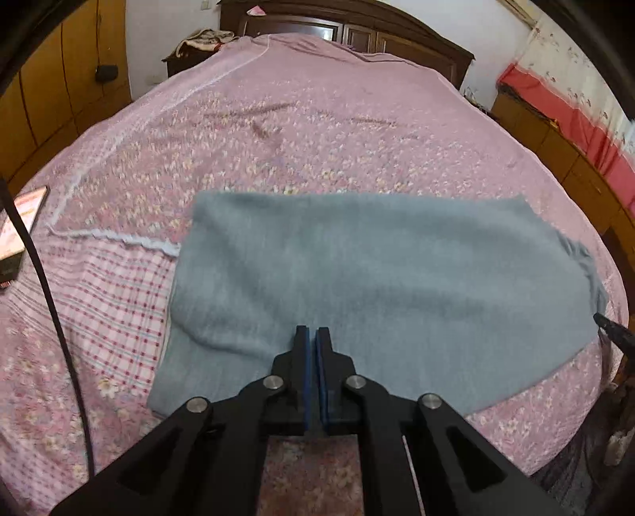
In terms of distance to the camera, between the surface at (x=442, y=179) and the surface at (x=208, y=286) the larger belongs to the surface at (x=442, y=179).
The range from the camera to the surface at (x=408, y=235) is 16 centimeters.
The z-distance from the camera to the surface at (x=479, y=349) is 12 centimeters.
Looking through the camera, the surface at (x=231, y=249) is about 14 centimeters away.
